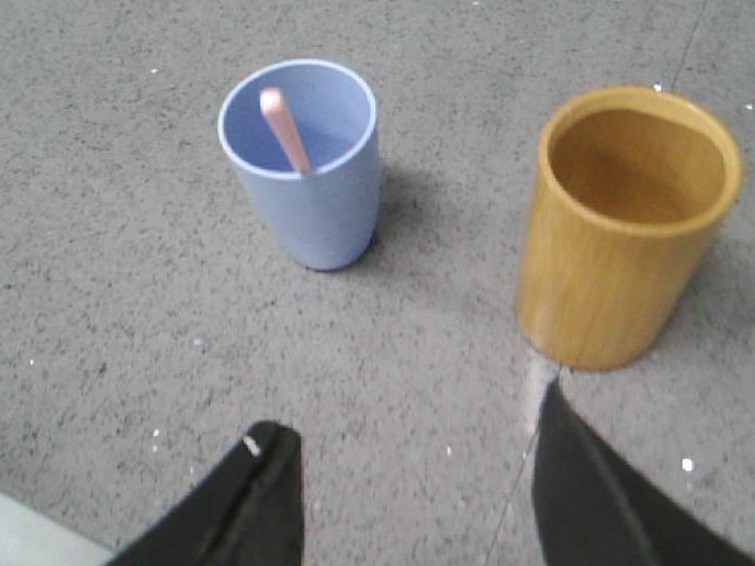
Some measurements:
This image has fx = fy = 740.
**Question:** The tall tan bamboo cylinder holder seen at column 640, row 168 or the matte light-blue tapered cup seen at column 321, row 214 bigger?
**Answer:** the tall tan bamboo cylinder holder

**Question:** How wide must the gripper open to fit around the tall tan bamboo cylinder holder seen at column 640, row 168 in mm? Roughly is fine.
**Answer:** 79 mm

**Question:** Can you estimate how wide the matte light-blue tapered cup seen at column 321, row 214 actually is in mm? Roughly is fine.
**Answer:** 71 mm

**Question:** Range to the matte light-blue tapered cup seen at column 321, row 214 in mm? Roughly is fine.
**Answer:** 374 mm

